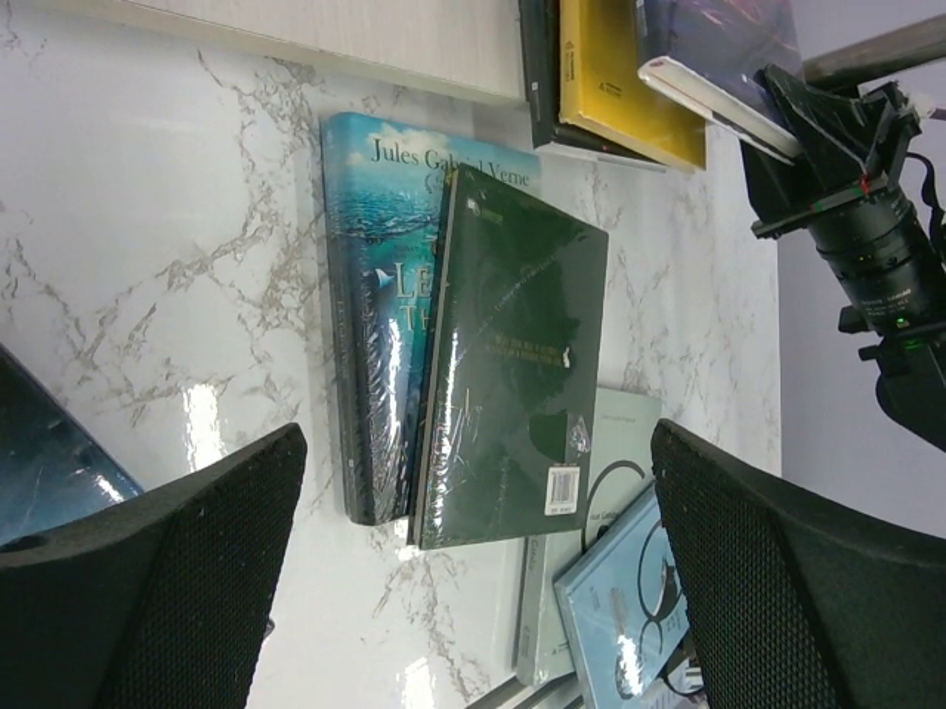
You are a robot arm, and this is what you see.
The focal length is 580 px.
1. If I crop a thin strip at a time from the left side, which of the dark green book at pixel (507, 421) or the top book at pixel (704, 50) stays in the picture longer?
The top book
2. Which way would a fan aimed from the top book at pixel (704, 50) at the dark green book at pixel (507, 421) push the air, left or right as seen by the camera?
Left
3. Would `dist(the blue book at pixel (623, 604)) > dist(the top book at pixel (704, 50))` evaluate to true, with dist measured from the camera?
Yes
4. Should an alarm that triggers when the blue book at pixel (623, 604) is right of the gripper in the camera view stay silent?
No
